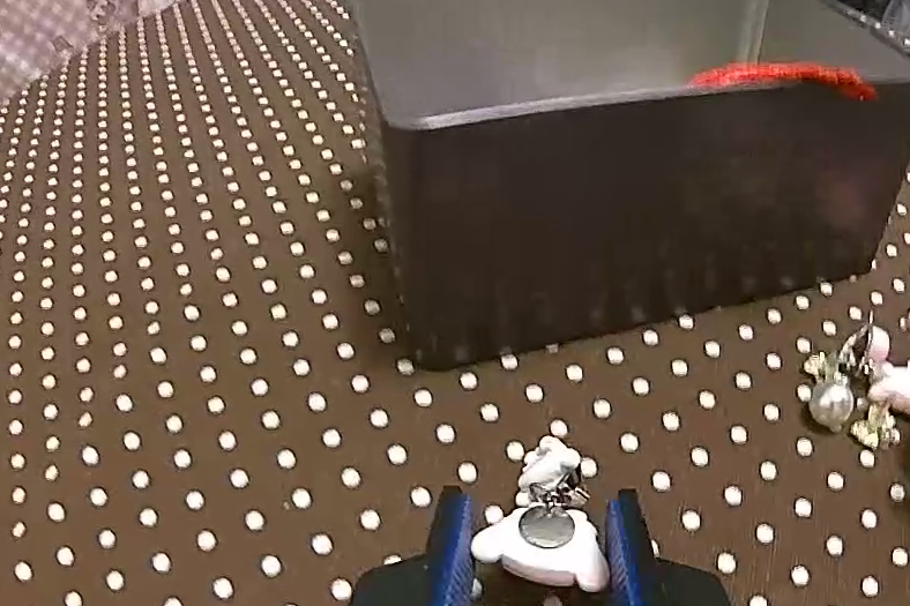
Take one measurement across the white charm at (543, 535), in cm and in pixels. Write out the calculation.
True size ≈ 1.3 cm
Edge pixels: (537, 582), (548, 508)
Apparent size = √((548 - 537)² + (582 - 508)²) = 75 px
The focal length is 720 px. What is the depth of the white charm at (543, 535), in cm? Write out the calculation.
Depth = focal length · true size / apparent size = 720 · 1.3 / 75 = 12.5 cm
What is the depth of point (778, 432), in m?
0.160
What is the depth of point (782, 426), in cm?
16.1
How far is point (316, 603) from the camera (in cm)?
12.8
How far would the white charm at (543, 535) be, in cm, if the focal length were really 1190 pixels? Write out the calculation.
Depth = focal length · true size / apparent size = 1190 · 1.3 / 75 = 20.6 cm
